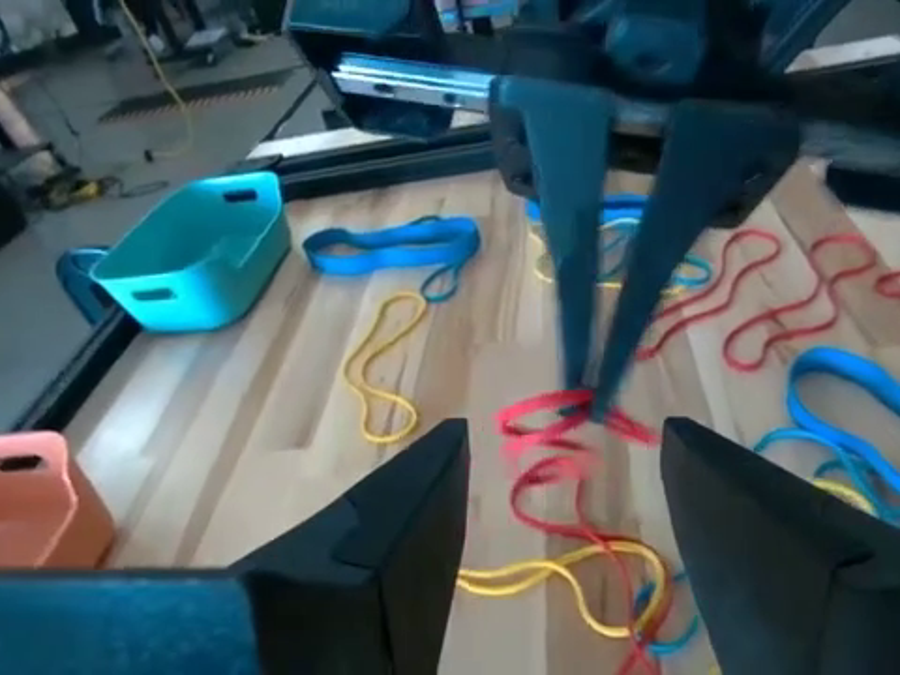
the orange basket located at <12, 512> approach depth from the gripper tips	7 inches
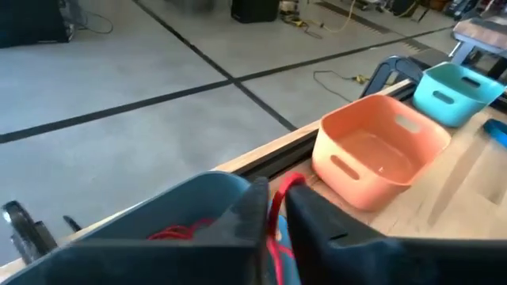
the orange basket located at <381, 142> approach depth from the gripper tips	9 inches
